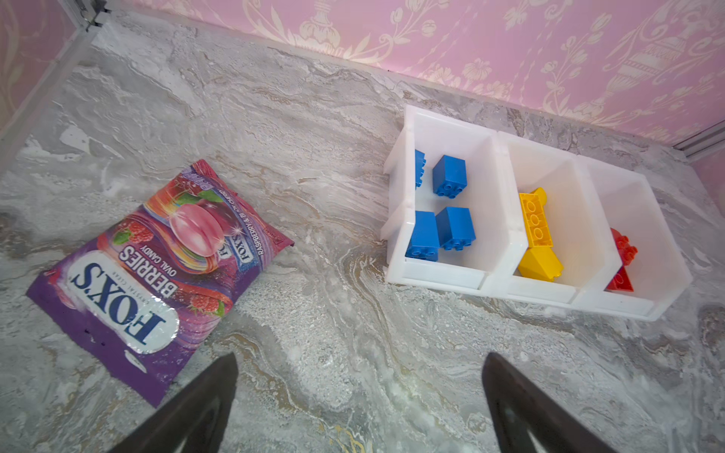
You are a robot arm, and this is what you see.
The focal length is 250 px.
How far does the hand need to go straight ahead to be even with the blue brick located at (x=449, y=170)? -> 260 millimeters
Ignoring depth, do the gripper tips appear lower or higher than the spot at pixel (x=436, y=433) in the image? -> higher
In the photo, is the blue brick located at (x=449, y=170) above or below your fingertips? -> above
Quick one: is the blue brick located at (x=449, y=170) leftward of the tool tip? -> no
